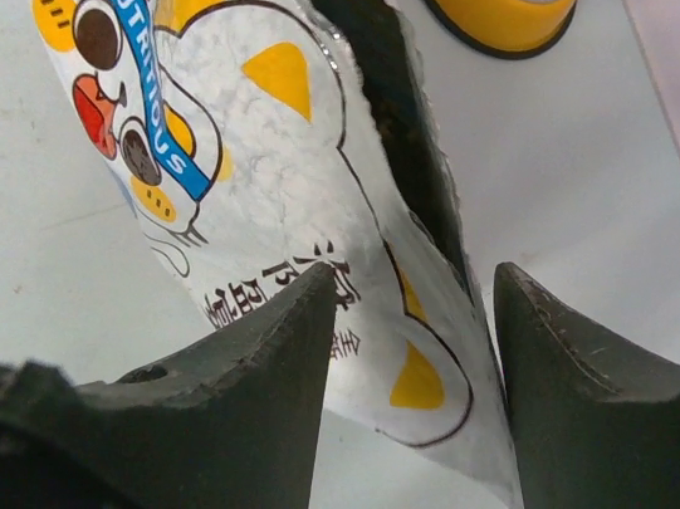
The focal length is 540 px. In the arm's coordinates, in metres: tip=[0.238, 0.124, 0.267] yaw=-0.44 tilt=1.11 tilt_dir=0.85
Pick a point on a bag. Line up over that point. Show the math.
Bag: pixel (211, 74)
Where the gripper would land: (411, 273)
Error right in the picture: about -0.052 m
Error up in the picture: about 0.056 m
Picture right, in the arm's axes = (cos(yaw), sin(yaw)) = (cos(-0.44), sin(-0.44)) = (0.905, -0.426)
Picture up, in the arm's axes = (-sin(yaw), cos(yaw)) = (0.426, 0.905)
Move = error right * picture right + error up * picture up = -0.052 * (0.905, -0.426) + 0.056 * (0.426, 0.905) = (-0.023, 0.073) m
Goal = tip + move = (0.238, 0.124) + (-0.023, 0.073) = (0.215, 0.197) m
Distance to move = sqrt((-0.023)^2 + 0.073^2) = 0.077 m
Already lined up (within 0.02 m)? 0.077 >= 0.02, so no
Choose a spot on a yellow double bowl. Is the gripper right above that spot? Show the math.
Yellow double bowl: pixel (510, 24)
Where the gripper would land: (411, 273)
Error right in the picture: about 0.227 m
Error up in the picture: about 0.234 m
Picture right, in the arm's axes = (cos(yaw), sin(yaw)) = (cos(-0.44), sin(-0.44)) = (0.905, -0.426)
Picture up, in the arm's axes = (-sin(yaw), cos(yaw)) = (0.426, 0.905)
Move = error right * picture right + error up * picture up = 0.227 * (0.905, -0.426) + 0.234 * (0.426, 0.905) = (0.305, 0.115) m
Goal = tip + move = (0.238, 0.124) + (0.305, 0.115) = (0.543, 0.239) m
Distance to move = sqrt(0.305^2 + 0.115^2) = 0.326 m
Lined up (within 0.02 m)? 0.326 >= 0.02, so no
